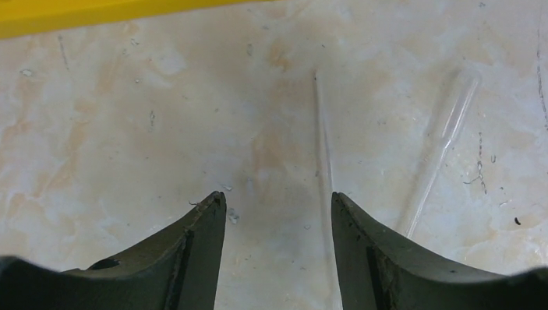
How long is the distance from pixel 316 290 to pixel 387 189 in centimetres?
6.6

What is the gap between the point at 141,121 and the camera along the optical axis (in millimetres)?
175

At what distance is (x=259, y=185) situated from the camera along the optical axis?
0.576 feet

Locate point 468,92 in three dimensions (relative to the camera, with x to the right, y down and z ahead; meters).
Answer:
(0.099, -0.032, 0.170)

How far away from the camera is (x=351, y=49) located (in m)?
0.170

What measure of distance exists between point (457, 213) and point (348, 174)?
0.202ft

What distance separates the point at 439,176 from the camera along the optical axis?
0.568ft

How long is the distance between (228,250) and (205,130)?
0.064 m

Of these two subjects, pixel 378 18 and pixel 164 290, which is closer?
pixel 164 290

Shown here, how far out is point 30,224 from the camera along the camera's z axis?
0.590 feet

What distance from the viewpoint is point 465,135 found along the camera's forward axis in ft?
0.563

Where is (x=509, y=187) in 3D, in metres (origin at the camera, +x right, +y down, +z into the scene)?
(0.123, 0.017, 0.173)

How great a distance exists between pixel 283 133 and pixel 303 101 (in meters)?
0.019

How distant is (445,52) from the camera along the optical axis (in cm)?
16.9

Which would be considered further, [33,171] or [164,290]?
[33,171]

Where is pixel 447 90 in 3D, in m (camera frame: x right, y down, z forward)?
(0.088, -0.033, 0.170)

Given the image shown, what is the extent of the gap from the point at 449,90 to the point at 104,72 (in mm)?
177

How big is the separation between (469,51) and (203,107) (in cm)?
13.9

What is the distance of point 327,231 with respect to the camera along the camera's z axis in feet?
0.579

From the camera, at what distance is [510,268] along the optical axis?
6.91 inches
